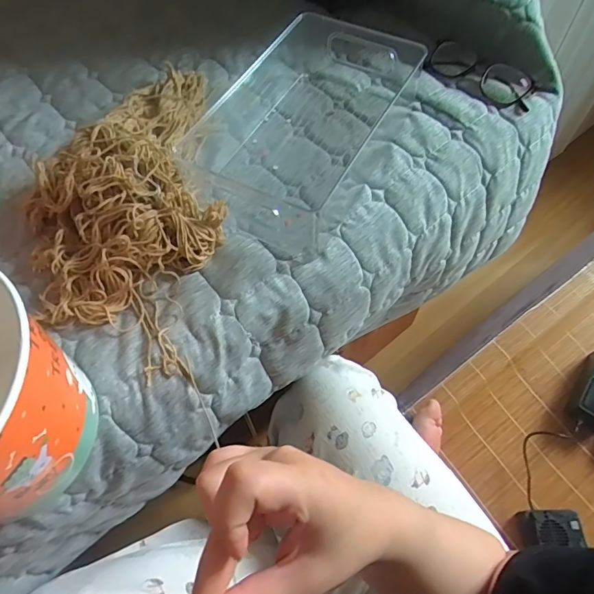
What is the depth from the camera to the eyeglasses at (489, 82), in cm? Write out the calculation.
Edge pixels: (439, 42), (556, 93)
Physical size across the view ≈ 15.2 cm
Size in the image = √((556 − 439)² + (93 − 42)²) = 128 px
Focal length ≈ 450 px
Distance from the camera = focal length × physical size ÷ size in the image = 450 × 15.2 ÷ 128 = 53.4 cm
